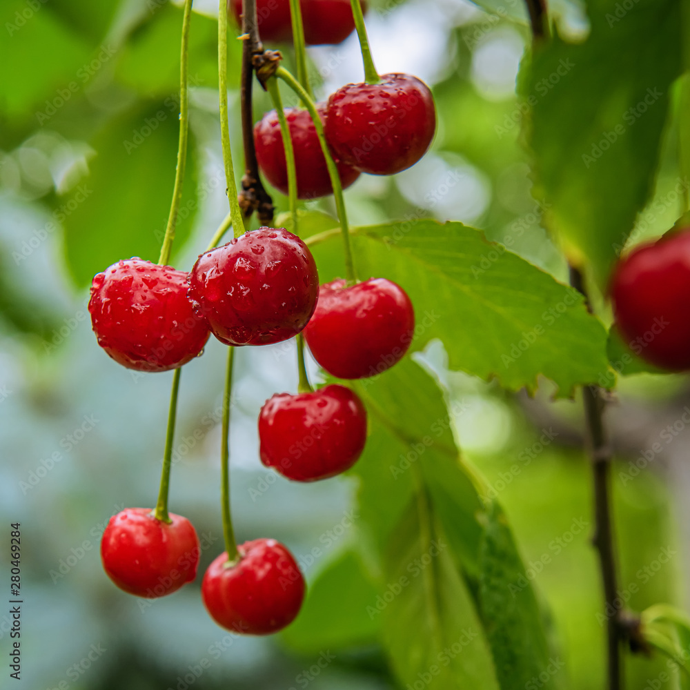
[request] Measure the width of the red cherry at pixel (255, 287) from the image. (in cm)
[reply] 1.8 cm
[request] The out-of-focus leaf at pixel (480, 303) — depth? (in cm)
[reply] 20.8 cm
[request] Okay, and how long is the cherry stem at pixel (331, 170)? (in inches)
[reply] 1.5 in
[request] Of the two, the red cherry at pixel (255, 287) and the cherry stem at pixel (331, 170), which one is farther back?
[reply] the cherry stem
